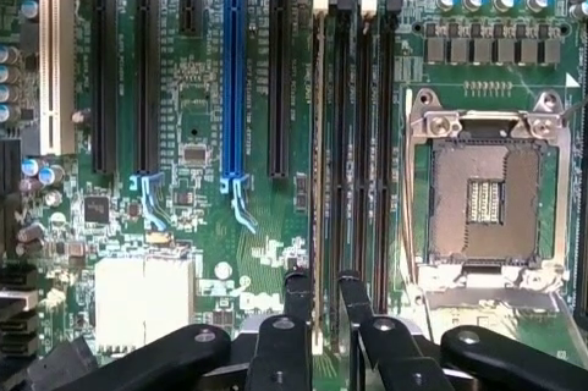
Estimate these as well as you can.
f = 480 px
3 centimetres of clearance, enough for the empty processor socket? No
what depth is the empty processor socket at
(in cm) 22.0
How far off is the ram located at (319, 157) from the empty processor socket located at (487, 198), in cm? 7.9
